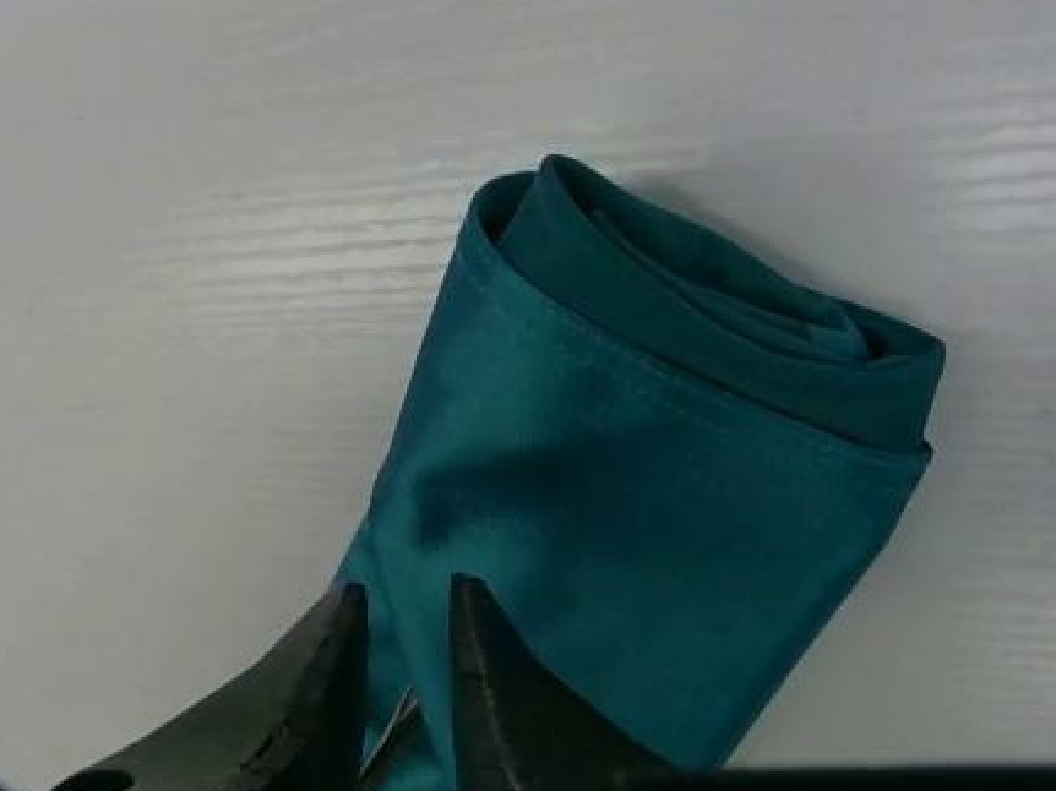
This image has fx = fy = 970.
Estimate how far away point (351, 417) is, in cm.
21.1
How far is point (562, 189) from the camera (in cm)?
14.7
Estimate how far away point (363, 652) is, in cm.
12.2
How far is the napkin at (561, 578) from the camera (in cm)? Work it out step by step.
True size ~ 8.5 cm
Endpoints: (373, 486), (775, 684)
Size in the image = sqrt((775 - 373)**2 + (684 - 486)**2) = 448 px
Depth = focal length * true size / size in the image = 970 * 8.5 / 448 = 18.4 cm
